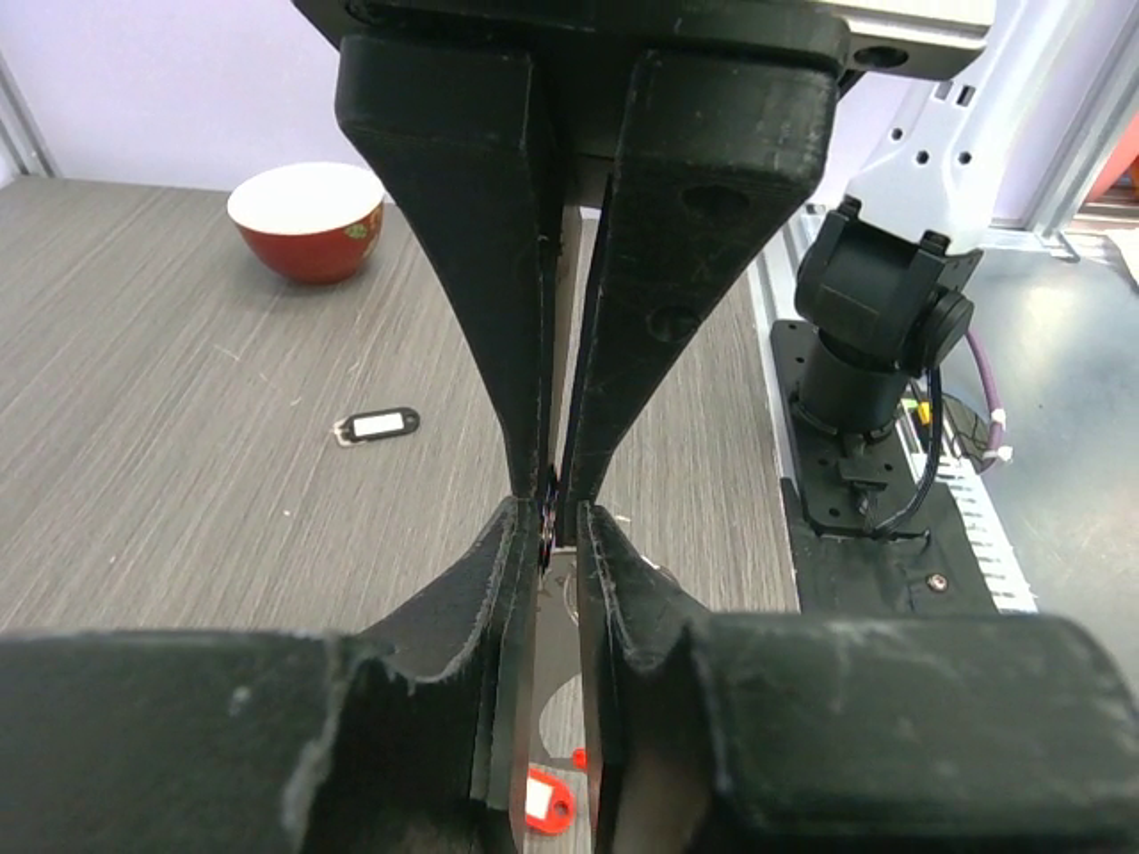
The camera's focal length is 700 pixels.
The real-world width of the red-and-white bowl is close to 102 mm.
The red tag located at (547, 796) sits 296 mm from the camera.
